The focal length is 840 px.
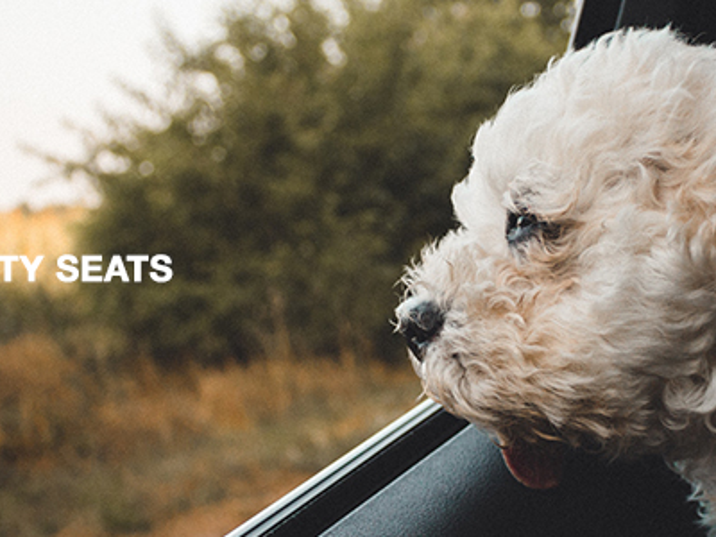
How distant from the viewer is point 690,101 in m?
0.97

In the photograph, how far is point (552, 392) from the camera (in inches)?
38.0

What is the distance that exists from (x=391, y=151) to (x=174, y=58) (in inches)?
60.9

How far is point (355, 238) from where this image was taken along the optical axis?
5.70 m

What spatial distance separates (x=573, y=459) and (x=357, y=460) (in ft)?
1.12

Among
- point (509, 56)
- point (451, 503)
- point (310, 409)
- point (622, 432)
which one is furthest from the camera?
point (509, 56)

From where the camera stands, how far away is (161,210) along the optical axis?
5.74m

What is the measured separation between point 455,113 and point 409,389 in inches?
85.6

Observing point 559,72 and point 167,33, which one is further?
point 167,33

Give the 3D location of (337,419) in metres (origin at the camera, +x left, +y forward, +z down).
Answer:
(0.11, 5.00, 0.89)

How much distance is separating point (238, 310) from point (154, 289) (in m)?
0.57

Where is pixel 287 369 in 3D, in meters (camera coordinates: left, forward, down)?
(0.44, 5.56, 0.65)

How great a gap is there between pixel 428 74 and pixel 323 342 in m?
2.12

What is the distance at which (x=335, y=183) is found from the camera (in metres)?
5.82

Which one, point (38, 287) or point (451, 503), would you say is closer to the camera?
point (451, 503)

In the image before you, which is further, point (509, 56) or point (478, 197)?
point (509, 56)

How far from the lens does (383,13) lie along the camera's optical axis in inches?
246

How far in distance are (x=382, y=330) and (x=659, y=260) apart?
4805 millimetres

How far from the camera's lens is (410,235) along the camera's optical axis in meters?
5.96

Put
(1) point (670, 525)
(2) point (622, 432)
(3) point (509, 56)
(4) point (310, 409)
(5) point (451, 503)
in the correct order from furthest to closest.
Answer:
(3) point (509, 56), (4) point (310, 409), (1) point (670, 525), (5) point (451, 503), (2) point (622, 432)

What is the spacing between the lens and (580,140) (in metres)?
1.00

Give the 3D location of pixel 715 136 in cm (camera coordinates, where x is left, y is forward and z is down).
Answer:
(-41, 92, -15)

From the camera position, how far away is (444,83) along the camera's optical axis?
6.18m
